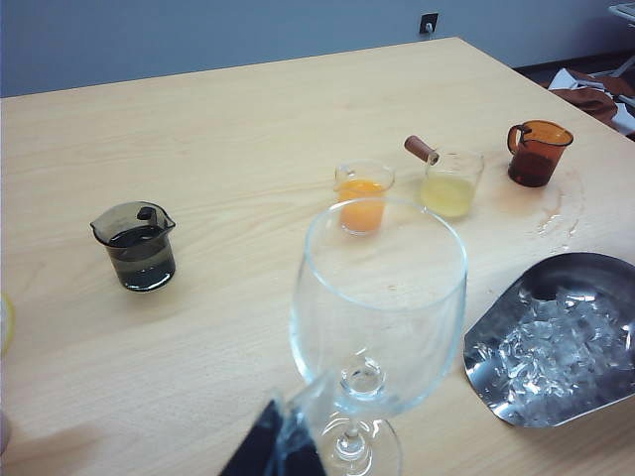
Estimate depth: pixel (114, 77).
1617 mm.

distance camera pixel (473, 443)
323 mm.

From where this photo was taken, how far away is pixel (553, 426)?
334 mm.

Would you say pixel (493, 147) lies more than 300 mm from where the camera is? (Y/N)
Y.

How far off is pixel (240, 416) from whoever took this picture?
329 mm.

please estimate depth for pixel (63, 135)
588 mm.

Give me the range from the camera to pixel (541, 151).
521 mm.

